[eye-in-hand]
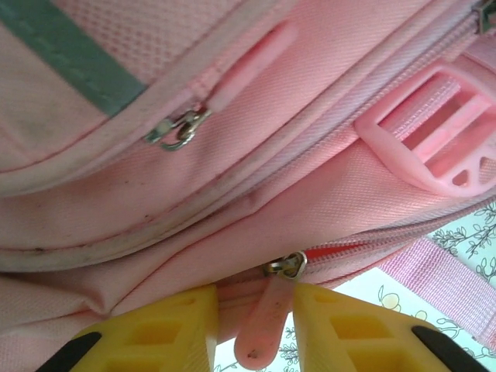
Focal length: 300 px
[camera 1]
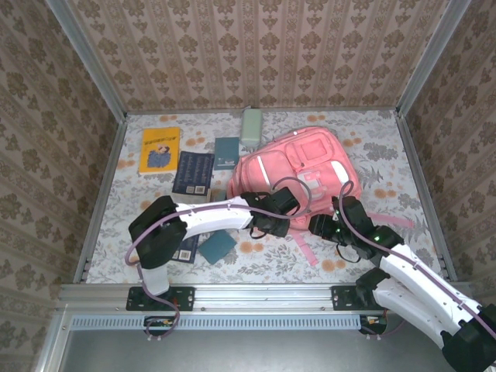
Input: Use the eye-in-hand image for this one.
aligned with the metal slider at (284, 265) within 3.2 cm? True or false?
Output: true
